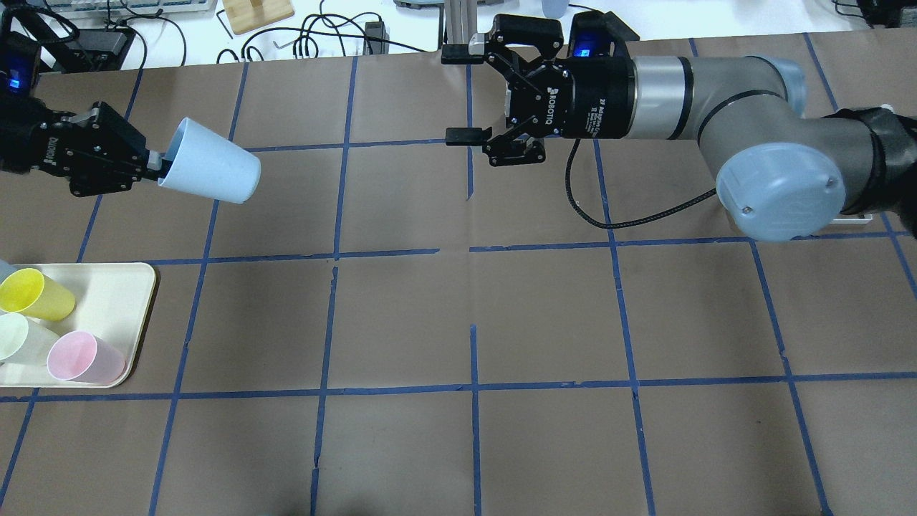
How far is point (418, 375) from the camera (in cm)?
79.7
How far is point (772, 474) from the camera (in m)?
0.72
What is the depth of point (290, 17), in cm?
126.1
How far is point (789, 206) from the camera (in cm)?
36.6
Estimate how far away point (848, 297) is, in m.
0.81
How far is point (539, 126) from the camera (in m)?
0.49
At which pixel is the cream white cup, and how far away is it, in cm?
(23, 340), 77.7 cm
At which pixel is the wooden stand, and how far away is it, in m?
(243, 16), 1.260 m
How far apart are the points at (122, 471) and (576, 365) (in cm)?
71.6
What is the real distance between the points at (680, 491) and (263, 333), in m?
0.69
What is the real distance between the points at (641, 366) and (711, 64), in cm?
48.6
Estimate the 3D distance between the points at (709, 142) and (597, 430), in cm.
48.2
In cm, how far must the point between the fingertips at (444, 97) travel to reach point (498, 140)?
6.9
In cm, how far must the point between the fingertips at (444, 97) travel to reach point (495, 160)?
8.5
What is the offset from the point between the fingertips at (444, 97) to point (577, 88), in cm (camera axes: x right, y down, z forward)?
11.8, 0.5, -4.2
